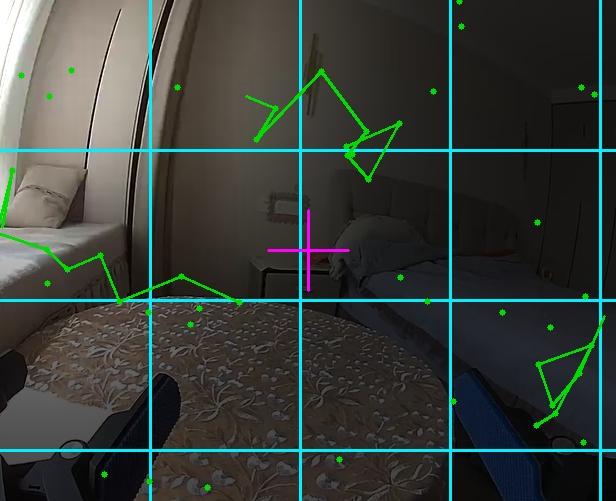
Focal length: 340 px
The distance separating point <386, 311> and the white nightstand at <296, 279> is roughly 0.53 metres.
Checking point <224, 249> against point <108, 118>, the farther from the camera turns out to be point <224, 249>.
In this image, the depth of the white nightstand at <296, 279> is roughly 1.84 metres.
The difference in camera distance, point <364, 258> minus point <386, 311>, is 0.27 metres.
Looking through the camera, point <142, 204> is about 1.47 metres away.
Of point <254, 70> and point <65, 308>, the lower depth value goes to point <65, 308>.
